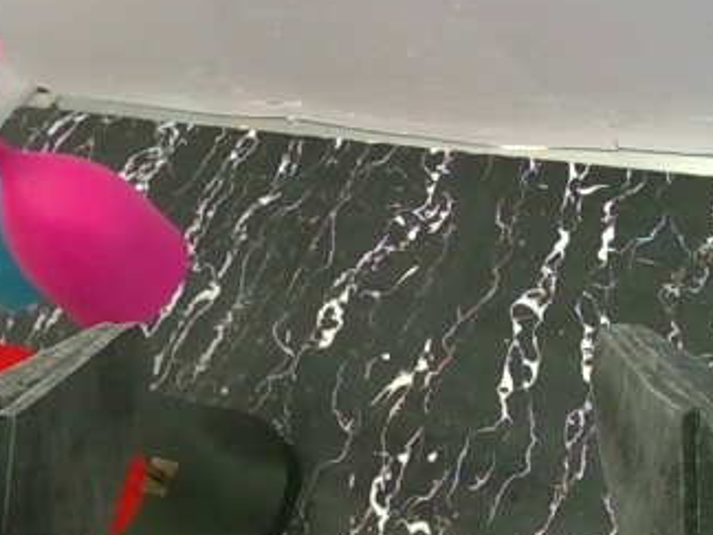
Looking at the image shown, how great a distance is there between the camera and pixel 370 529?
57.4cm

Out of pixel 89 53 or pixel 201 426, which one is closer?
pixel 201 426

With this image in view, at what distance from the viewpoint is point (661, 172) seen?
2.074ft

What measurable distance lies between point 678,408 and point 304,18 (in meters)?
0.671

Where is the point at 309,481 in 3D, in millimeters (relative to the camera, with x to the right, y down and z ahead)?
(-32, 149, 613)

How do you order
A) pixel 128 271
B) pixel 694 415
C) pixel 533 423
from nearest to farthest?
pixel 694 415 → pixel 128 271 → pixel 533 423

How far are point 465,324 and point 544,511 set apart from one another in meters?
0.152

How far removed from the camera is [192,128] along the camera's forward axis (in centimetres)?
89.8

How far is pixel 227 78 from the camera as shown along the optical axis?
2.822 feet

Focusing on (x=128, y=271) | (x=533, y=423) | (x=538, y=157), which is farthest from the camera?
(x=538, y=157)

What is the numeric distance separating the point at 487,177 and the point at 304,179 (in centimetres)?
17.6

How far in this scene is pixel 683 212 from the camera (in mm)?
607

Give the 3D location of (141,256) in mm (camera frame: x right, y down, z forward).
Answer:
(-120, -7, 496)

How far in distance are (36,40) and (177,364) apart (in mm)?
467

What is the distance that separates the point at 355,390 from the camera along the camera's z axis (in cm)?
63.9

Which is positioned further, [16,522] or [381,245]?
[381,245]

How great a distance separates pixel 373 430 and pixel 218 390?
0.143m

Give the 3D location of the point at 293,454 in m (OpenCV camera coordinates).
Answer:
(-0.044, 0.133, 0.624)

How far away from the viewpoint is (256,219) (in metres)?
0.783

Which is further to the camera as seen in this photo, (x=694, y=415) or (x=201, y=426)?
(x=201, y=426)

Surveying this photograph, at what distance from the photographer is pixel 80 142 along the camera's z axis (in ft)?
3.177

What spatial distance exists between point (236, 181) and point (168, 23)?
16.6 cm

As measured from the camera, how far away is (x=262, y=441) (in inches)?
24.65
